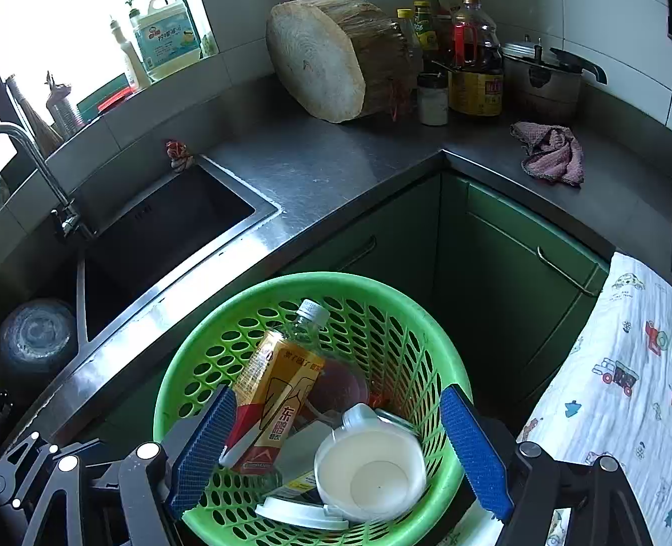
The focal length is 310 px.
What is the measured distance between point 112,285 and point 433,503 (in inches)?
28.46

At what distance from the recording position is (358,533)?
190mm

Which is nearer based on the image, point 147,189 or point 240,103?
point 147,189

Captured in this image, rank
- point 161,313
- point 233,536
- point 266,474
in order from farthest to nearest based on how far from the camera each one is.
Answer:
1. point 161,313
2. point 266,474
3. point 233,536

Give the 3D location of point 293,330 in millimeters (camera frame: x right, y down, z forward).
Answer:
(-46, 61, 326)

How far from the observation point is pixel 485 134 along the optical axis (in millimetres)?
510

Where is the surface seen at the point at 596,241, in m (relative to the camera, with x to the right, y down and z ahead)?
(0.368, -0.058, 0.321)

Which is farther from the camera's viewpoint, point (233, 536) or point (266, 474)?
point (266, 474)

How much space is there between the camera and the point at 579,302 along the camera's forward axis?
0.39 metres

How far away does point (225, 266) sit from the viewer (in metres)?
0.38

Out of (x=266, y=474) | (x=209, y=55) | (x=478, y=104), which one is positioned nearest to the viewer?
(x=266, y=474)

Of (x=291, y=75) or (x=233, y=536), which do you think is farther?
(x=291, y=75)

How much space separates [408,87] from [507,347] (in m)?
0.58

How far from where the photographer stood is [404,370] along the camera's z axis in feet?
1.01

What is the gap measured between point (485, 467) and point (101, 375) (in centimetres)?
42.6

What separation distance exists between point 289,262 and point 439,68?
49.1cm

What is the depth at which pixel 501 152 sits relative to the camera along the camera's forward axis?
461 millimetres

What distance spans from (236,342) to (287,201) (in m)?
0.23

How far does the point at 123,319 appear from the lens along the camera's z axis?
349mm

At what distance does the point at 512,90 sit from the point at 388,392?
68.9cm

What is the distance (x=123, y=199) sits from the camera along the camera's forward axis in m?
0.61

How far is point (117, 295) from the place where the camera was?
0.57 meters

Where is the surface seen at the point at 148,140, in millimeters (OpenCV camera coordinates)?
(-442, -331, 592)
